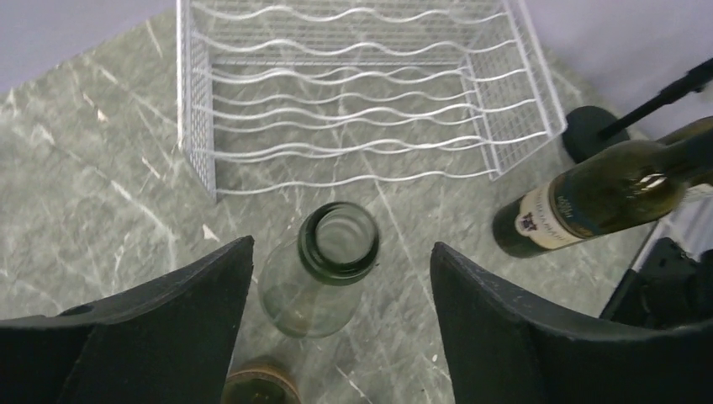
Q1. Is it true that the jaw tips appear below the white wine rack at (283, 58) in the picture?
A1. yes

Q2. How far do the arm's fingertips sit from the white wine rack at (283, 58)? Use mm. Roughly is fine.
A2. 424

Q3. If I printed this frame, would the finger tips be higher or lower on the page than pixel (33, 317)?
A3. higher

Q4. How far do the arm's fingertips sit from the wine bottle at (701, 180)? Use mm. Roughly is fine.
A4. 306

